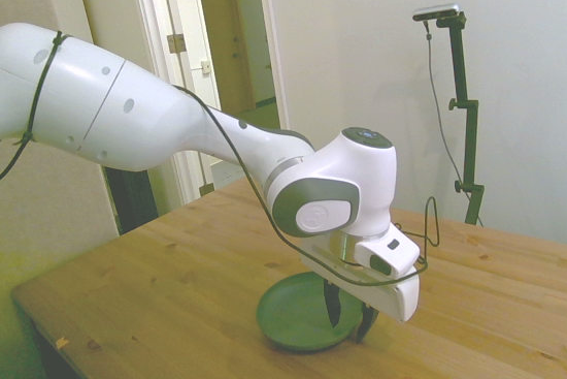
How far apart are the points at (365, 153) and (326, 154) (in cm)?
4.8
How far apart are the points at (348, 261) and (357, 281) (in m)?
0.040
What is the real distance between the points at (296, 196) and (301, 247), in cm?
20.7
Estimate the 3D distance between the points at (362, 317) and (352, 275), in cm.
7.5
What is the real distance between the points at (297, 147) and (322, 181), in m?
0.085
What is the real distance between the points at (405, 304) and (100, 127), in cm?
42.7
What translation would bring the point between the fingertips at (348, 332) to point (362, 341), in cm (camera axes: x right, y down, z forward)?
1.7, -0.1, -3.2
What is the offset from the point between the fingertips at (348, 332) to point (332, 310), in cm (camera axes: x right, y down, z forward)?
-2.7, -3.7, -0.4
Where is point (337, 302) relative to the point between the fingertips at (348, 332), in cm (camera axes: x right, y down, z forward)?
-1.9, -5.1, -0.6
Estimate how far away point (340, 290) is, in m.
0.651
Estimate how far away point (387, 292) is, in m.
0.558
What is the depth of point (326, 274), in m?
0.630
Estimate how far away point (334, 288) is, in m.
0.638
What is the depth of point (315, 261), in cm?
63.9
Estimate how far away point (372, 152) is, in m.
0.499
